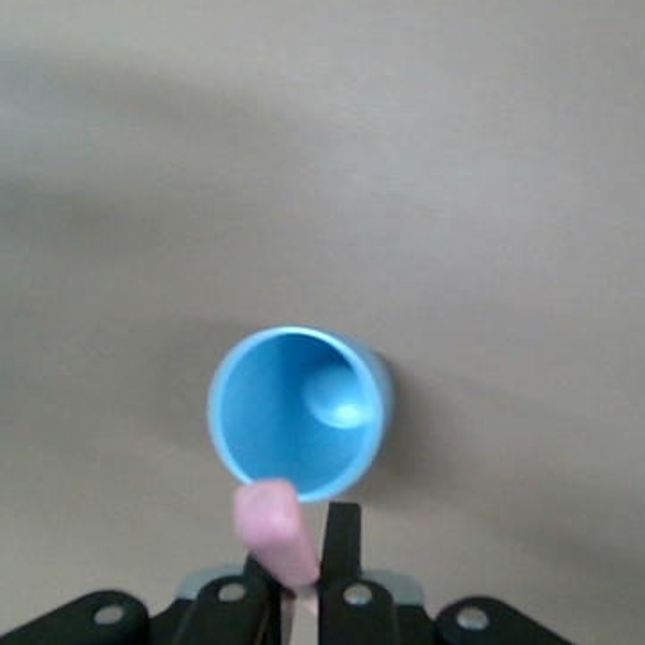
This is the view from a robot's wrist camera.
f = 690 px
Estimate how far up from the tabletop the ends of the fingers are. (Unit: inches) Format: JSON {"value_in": 9.7}
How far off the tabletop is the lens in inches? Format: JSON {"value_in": 16.0}
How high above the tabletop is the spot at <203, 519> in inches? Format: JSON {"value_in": 0.0}
